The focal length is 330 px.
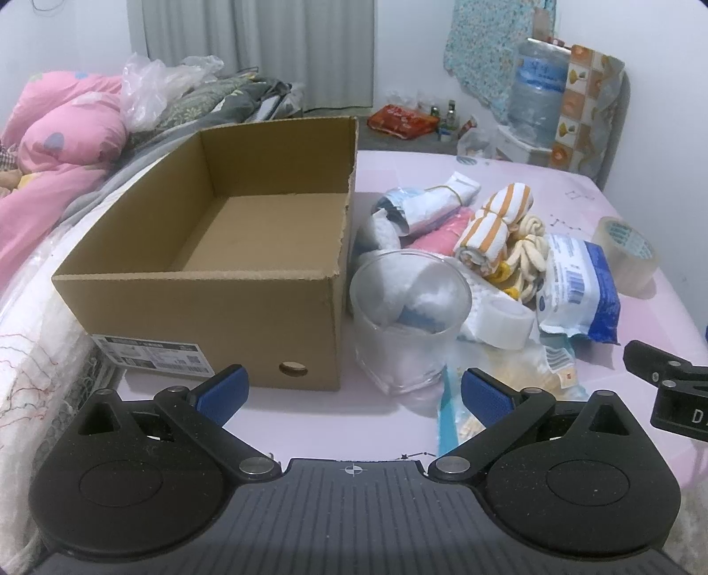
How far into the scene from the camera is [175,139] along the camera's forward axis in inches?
17.74

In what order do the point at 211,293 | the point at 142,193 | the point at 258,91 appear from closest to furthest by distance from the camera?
1. the point at 211,293
2. the point at 142,193
3. the point at 258,91

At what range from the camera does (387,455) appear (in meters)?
0.199

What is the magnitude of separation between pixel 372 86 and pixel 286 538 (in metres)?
2.898

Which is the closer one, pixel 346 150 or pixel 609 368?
pixel 609 368

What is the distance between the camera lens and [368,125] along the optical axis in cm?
204.1

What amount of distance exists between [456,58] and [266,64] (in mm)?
1511

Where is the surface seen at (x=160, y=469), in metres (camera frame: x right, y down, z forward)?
(-0.040, 0.036, 0.052)

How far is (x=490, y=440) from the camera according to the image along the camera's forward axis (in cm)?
6.8

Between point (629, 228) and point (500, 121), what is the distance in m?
1.484

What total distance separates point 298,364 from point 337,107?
2831 mm

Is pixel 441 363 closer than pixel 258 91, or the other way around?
pixel 441 363

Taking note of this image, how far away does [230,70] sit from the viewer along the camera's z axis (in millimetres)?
2176

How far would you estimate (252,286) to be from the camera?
0.159 metres

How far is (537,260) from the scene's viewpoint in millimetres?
272

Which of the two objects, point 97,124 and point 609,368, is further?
point 97,124

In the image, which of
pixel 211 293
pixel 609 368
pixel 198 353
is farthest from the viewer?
pixel 609 368

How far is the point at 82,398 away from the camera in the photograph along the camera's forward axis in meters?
0.182

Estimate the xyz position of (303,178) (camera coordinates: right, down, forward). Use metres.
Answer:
(-0.070, -0.151, 0.422)

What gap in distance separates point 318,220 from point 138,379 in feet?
0.866

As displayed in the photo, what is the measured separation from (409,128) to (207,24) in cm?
197.1

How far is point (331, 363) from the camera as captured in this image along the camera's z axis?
205mm

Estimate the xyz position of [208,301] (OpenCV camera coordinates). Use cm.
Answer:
(-8.0, 0.6, 16.8)
